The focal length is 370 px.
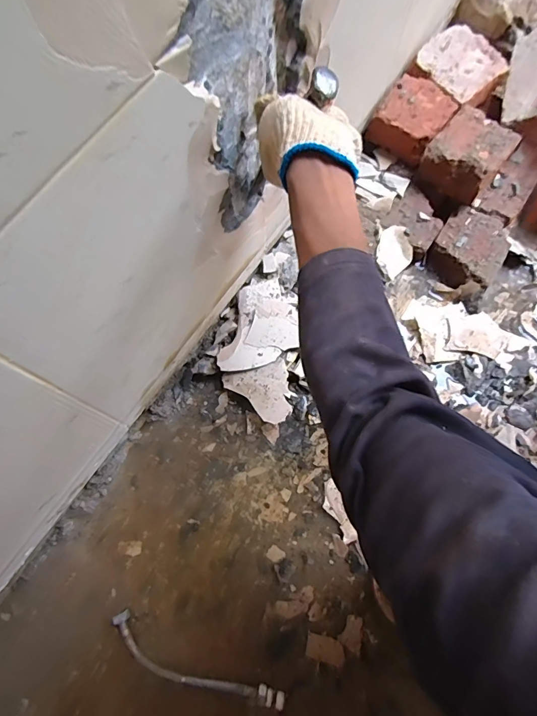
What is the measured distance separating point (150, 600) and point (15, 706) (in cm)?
21.1

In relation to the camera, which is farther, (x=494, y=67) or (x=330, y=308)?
(x=494, y=67)

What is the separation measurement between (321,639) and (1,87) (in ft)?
1.944

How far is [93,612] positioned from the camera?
458 mm

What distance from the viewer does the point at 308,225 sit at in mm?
306

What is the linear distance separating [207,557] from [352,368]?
39.2 centimetres

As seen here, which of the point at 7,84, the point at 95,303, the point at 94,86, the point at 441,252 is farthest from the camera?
the point at 441,252

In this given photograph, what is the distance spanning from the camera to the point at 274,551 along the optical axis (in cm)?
49.7

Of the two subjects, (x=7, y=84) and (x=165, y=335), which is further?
(x=165, y=335)

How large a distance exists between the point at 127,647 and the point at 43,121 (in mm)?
561

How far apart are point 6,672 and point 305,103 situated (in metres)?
0.729

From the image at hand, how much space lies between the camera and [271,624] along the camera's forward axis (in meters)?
0.457

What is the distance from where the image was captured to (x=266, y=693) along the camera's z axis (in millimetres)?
416

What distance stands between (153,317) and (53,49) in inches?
9.72

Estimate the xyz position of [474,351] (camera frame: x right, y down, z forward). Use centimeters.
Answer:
(31.4, -0.3, 59.7)

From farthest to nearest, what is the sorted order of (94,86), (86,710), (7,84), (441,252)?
(441,252) → (86,710) → (94,86) → (7,84)

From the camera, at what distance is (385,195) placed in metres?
0.658

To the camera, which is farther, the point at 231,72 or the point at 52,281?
the point at 231,72

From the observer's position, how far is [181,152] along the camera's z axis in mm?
317

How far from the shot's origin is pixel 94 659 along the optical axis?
43.4cm

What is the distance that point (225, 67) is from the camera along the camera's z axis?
341mm

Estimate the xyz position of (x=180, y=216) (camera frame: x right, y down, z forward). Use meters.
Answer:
(-0.082, -0.126, 0.361)

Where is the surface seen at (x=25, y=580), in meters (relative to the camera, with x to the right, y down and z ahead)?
(-0.337, 0.308, 0.462)
